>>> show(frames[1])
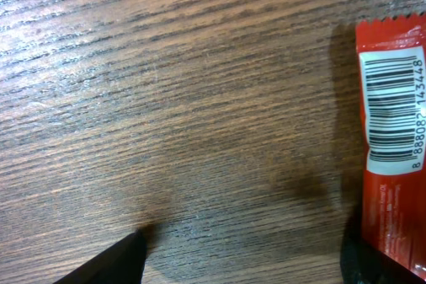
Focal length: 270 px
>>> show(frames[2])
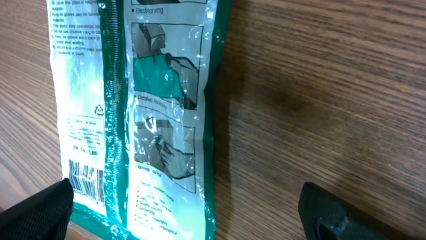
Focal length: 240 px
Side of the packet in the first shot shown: right.
